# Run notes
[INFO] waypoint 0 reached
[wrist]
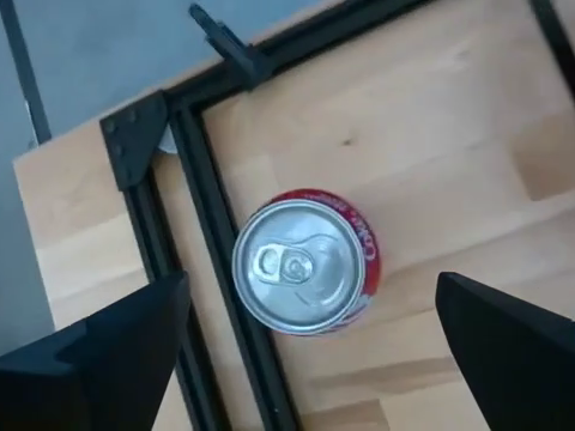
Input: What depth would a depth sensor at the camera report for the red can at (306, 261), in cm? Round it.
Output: I'd say 16 cm.
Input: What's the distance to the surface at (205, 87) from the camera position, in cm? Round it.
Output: Estimated at 30 cm.
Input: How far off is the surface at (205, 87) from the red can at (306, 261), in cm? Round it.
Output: Straight line: 19 cm.
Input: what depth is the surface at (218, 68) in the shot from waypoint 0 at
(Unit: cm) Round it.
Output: Roughly 29 cm from the viewpoint.
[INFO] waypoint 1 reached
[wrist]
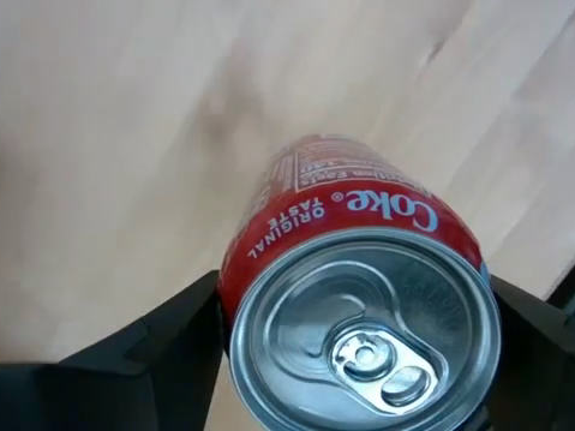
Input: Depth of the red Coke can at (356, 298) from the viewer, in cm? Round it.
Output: The camera is 7 cm from the red Coke can at (356, 298).
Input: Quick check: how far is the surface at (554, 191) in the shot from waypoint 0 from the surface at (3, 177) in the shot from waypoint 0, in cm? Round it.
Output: About 165 cm, straight-line.
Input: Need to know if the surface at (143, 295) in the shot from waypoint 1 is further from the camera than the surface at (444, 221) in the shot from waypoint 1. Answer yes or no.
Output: yes
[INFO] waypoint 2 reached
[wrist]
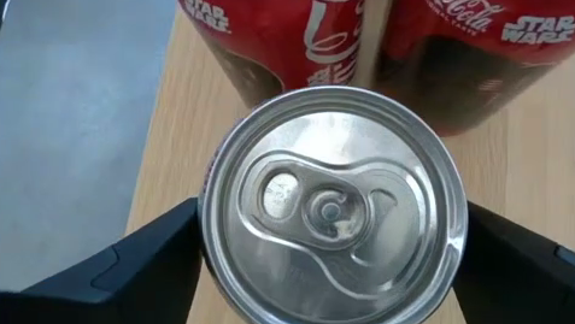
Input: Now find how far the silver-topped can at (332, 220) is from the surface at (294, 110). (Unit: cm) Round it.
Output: It's about 3 cm.
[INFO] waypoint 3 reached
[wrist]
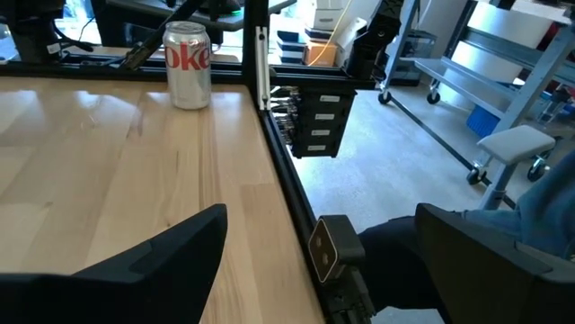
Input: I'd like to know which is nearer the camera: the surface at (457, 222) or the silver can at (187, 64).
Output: I'd say the surface at (457, 222).
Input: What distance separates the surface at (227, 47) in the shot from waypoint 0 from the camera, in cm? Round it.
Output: Depth: 28 cm.
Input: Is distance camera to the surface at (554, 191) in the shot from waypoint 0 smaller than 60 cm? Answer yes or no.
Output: yes
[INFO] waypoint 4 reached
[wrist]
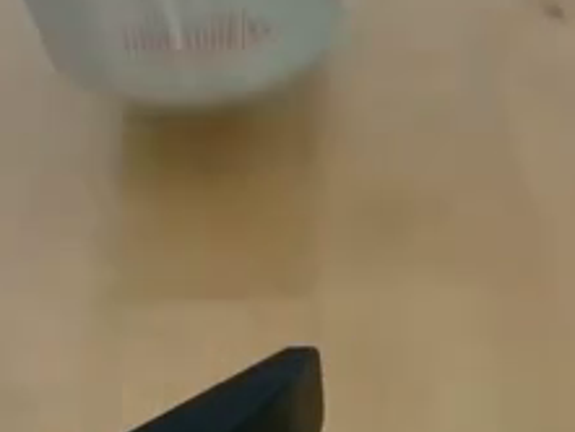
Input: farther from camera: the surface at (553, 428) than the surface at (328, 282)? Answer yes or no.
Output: no
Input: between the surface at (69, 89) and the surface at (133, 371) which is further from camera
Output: The surface at (69, 89), I'd say.
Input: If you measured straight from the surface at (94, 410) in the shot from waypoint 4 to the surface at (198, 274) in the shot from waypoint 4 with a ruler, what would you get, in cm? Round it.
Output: About 4 cm apart.
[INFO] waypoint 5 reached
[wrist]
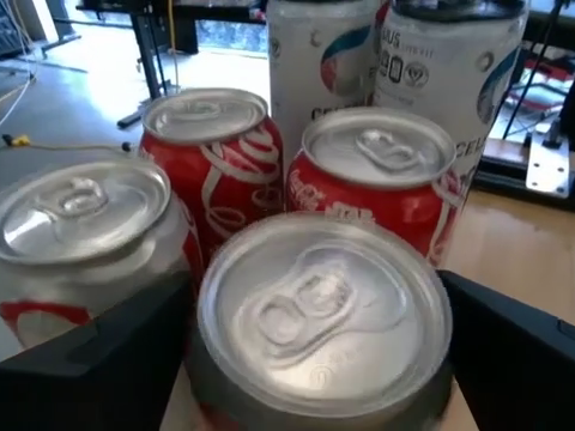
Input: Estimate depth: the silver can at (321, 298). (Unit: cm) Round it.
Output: Estimated at 8 cm.
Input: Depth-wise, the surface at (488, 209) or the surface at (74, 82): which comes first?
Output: The surface at (488, 209) sits closer.
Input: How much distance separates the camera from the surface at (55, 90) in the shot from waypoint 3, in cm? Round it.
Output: The surface at (55, 90) in the shot from waypoint 3 sits about 46 cm away.
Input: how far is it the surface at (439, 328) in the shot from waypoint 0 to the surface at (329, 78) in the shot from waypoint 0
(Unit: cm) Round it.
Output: Looks like 19 cm.
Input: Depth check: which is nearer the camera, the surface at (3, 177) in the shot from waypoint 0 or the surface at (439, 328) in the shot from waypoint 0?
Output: The closer one is the surface at (439, 328) in the shot from waypoint 0.
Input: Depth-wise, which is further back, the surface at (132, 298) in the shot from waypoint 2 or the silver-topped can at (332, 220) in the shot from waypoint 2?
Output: The silver-topped can at (332, 220) in the shot from waypoint 2 is more distant.
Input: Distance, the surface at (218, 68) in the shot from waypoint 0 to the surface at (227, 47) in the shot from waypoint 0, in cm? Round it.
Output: roughly 2 cm
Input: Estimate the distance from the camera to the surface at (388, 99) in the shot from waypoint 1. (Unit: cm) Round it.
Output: It's 22 cm away.
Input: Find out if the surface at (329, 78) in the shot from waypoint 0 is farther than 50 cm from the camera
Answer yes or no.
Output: no
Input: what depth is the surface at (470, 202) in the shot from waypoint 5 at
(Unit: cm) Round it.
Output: About 55 cm from the camera.
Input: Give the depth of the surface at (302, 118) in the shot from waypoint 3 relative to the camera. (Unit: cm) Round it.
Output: Roughly 65 cm from the viewpoint.
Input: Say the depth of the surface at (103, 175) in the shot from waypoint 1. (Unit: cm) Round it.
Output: 22 cm from the camera.
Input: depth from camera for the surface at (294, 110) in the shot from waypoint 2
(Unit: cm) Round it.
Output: About 9 cm from the camera.
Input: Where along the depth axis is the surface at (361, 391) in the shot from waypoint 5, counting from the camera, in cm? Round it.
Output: 7 cm, roughly.
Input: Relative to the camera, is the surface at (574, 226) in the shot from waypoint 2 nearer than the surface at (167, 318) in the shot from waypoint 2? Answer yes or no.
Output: no
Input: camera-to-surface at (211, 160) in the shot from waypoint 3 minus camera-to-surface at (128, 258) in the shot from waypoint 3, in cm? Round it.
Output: By about 32 cm.
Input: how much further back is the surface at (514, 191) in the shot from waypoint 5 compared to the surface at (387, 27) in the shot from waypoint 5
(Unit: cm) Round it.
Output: That's about 38 cm.
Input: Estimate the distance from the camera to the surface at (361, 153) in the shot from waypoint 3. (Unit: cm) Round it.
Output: 194 cm, roughly.
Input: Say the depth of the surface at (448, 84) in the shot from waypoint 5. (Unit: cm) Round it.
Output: Depth: 16 cm.
